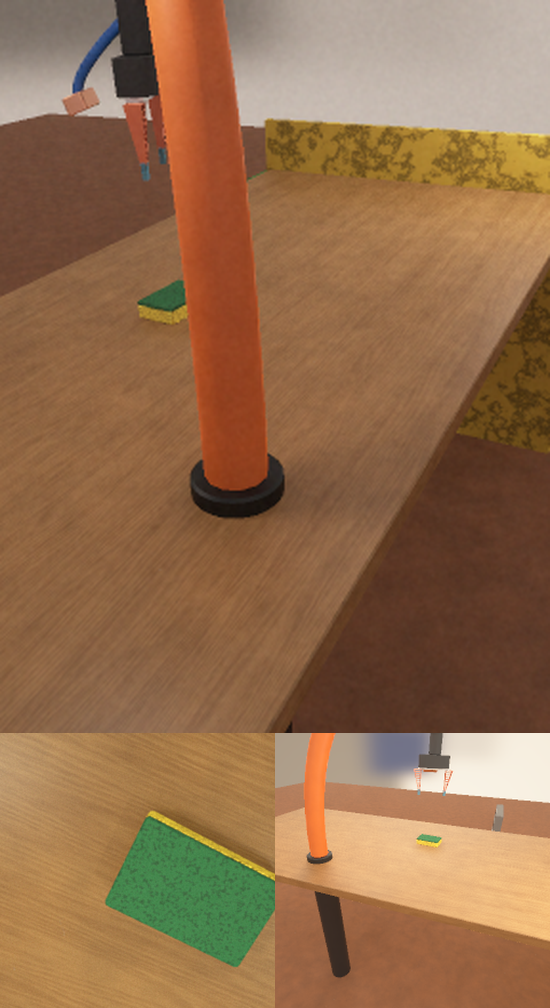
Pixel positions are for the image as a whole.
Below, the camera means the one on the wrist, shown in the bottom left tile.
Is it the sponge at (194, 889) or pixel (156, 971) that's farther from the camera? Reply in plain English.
As for the sponge at (194, 889) and pixel (156, 971), the farther away is pixel (156, 971).

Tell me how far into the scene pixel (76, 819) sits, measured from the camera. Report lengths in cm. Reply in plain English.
The range from the camera to pixel (76, 819) is 29.4cm.

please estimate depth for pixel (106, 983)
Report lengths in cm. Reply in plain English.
Relative to the camera, pixel (106, 983) sits at a depth of 32.7cm.

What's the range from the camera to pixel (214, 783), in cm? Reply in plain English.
The camera sees pixel (214, 783) at a depth of 27.6cm.

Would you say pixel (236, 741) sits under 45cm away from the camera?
yes

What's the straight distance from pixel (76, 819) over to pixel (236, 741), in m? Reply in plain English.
The distance of pixel (76, 819) from pixel (236, 741) is about 0.112m.

